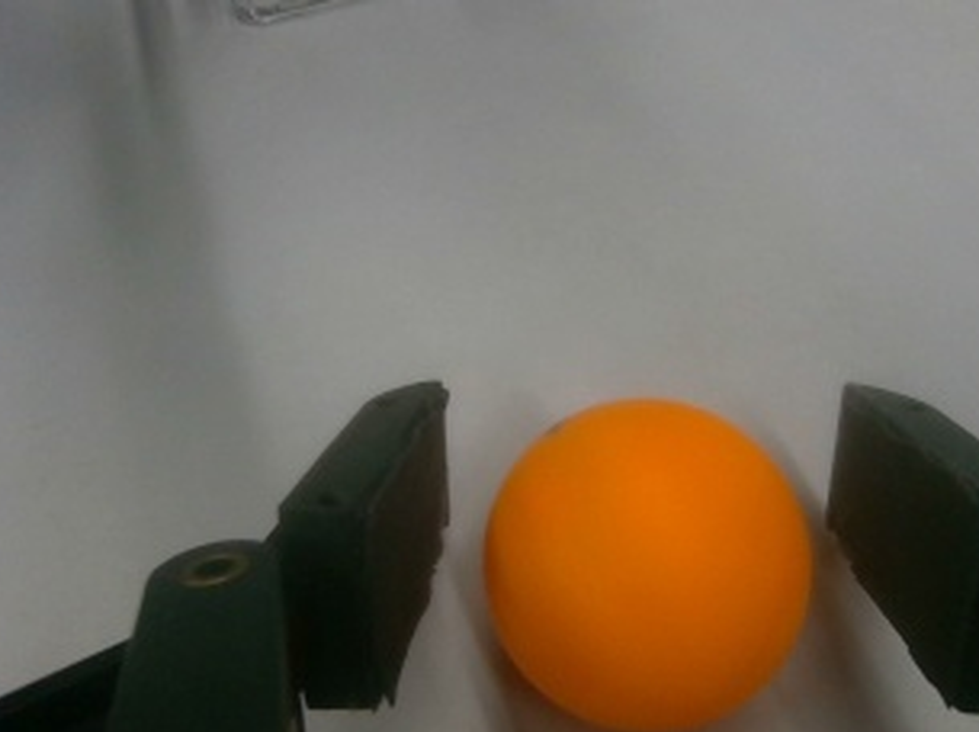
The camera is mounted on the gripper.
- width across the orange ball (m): 0.038
